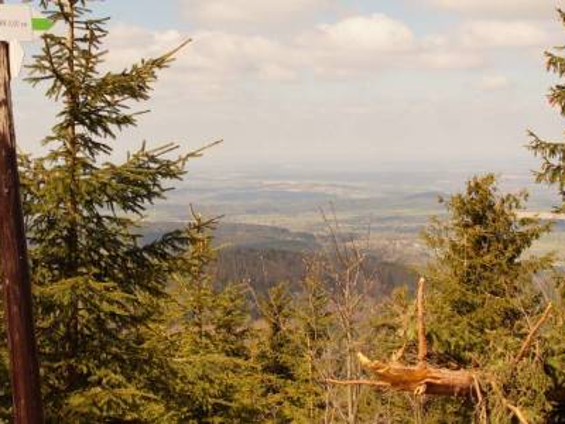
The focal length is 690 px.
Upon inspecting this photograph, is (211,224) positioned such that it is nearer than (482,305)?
Yes

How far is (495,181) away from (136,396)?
404 inches

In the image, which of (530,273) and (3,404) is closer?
(3,404)

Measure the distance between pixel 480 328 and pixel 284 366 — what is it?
11.1m

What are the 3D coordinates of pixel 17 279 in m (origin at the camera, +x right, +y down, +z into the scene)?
(-1.78, 0.45, 4.46)

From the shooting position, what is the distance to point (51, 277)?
784 cm

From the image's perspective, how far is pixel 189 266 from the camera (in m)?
8.35

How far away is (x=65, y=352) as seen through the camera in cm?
793

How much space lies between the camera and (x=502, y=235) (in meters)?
15.5

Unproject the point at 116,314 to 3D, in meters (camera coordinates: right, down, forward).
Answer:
(-1.96, 1.20, 7.93)

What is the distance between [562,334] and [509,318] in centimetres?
793

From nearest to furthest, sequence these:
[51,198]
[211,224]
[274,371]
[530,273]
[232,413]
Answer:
[51,198], [211,224], [232,413], [530,273], [274,371]

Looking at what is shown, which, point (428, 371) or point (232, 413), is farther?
point (232, 413)

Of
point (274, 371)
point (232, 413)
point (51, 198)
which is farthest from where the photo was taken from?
point (274, 371)

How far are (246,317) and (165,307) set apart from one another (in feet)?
35.3

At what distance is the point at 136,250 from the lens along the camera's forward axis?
8.10m

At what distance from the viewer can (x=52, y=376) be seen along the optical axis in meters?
7.85

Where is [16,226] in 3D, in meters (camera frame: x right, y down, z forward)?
(-1.77, 0.10, 4.41)

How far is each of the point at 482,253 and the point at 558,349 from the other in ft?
26.6

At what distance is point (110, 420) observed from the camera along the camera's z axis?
811 centimetres

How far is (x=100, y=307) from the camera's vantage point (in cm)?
731

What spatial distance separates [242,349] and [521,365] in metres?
16.1

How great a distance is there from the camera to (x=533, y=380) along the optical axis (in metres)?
7.15
